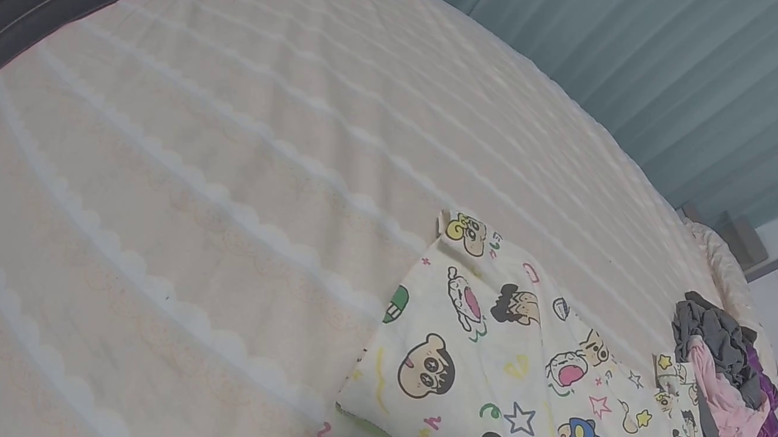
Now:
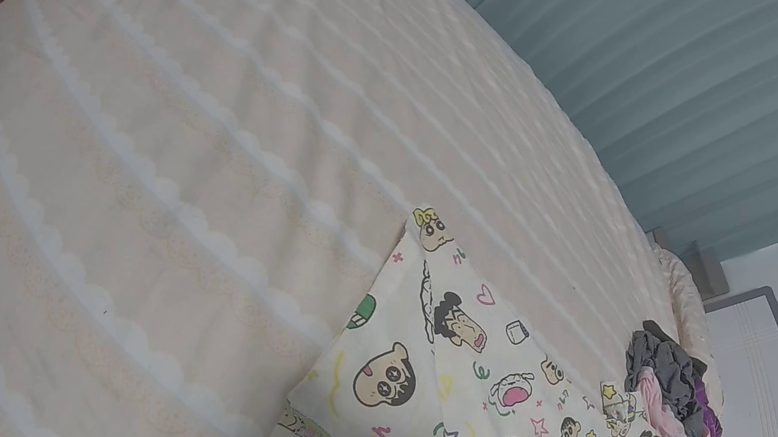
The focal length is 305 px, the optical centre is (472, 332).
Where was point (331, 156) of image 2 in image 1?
[363, 155]
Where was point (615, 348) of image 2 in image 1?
[660, 319]
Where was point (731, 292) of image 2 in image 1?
[770, 258]
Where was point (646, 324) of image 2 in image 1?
[688, 295]
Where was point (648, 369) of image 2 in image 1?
[696, 337]
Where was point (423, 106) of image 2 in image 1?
[438, 106]
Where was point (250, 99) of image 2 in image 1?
[281, 113]
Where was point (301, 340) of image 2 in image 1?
[356, 314]
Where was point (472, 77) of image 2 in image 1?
[479, 77]
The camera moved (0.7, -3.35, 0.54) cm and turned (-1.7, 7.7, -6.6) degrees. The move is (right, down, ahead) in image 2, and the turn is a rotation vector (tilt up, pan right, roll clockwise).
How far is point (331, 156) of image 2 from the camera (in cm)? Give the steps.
In image 1: (363, 155)
Lens distortion: too large to triangulate
Estimated depth: about 22.7 cm
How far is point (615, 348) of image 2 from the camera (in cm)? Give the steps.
In image 1: (660, 319)
Lens distortion: too large to triangulate
Estimated depth: about 53.2 cm
